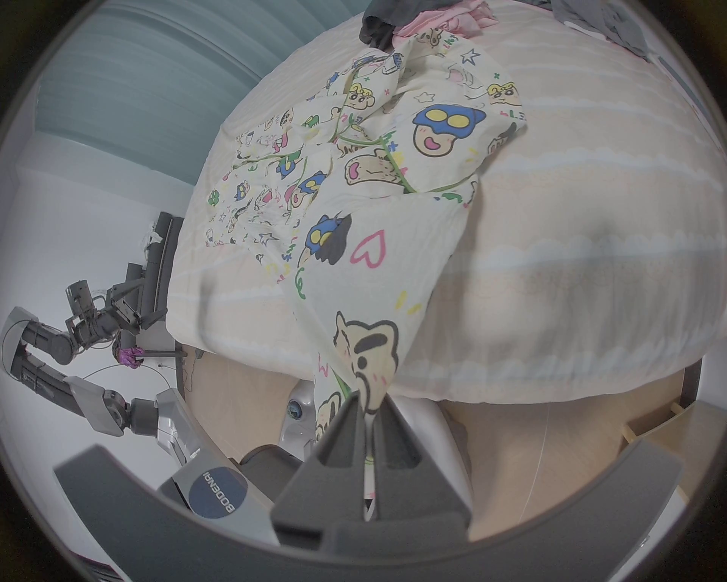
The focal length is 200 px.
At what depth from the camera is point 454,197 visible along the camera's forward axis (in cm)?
9.5

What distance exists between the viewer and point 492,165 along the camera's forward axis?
0.406ft

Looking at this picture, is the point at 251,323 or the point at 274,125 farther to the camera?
the point at 274,125

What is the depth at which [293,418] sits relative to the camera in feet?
1.282

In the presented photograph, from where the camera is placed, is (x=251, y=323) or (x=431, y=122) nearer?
(x=431, y=122)

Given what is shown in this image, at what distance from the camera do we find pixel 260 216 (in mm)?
240

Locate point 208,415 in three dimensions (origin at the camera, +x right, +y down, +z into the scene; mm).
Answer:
(-1376, 1099, 1276)

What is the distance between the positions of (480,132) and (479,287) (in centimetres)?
11.0

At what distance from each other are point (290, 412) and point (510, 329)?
46.2 centimetres

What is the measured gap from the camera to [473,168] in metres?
0.116

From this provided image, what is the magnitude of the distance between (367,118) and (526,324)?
250mm

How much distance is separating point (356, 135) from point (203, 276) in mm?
463

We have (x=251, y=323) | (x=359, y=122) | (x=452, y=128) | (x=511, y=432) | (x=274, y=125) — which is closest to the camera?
(x=452, y=128)

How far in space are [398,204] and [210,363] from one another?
5.952 feet

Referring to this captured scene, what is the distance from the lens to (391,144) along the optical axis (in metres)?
0.118

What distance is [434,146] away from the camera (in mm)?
111

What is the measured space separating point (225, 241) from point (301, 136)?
0.242 meters

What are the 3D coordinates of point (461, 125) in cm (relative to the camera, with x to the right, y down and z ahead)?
(6.7, -11.3, 9.9)

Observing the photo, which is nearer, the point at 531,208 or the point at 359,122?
the point at 531,208

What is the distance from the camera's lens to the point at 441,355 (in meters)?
0.132

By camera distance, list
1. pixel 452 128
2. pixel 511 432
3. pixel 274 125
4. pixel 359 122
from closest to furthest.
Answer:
1. pixel 452 128
2. pixel 359 122
3. pixel 274 125
4. pixel 511 432

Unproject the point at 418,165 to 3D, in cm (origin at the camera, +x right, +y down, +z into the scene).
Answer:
(3.7, -8.4, 11.4)

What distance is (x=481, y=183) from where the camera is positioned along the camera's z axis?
12.8 cm
